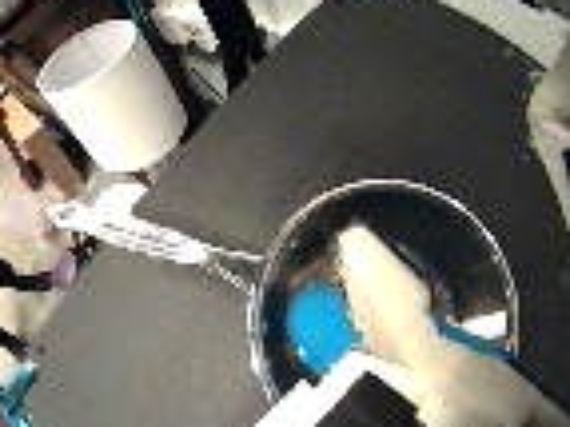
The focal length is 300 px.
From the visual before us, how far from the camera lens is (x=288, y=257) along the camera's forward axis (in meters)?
0.216

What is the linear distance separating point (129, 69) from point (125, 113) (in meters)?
0.106

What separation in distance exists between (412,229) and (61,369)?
395mm

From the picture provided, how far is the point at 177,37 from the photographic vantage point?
37.87 inches

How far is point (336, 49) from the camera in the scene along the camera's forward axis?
42.2cm

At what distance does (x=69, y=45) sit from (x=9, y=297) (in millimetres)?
1362

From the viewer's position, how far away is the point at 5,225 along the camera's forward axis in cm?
137.8

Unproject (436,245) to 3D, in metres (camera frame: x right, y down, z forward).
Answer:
(0.115, 0.018, 0.232)

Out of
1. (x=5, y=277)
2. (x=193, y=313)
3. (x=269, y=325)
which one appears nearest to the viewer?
(x=269, y=325)

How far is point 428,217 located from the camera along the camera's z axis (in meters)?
0.226

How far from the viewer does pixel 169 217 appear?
329mm

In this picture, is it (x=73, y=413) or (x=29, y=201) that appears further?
(x=29, y=201)

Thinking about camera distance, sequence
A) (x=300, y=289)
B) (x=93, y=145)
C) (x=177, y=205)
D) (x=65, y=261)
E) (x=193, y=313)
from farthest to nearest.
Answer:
(x=65, y=261)
(x=93, y=145)
(x=177, y=205)
(x=193, y=313)
(x=300, y=289)

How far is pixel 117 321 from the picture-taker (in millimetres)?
285

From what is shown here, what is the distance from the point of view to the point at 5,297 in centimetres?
113.9

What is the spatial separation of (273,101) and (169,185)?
0.162 metres

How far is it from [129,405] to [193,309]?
0.412 ft

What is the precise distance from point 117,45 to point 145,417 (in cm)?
89.8

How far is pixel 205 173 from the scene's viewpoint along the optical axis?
34.6 centimetres

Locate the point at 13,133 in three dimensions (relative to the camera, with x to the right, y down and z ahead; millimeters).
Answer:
(-1260, -491, 1117)

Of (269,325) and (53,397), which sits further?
(53,397)

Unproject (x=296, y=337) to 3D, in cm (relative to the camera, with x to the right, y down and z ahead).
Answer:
(1.2, 8.8, 21.8)

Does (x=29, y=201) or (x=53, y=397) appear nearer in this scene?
(x=53, y=397)
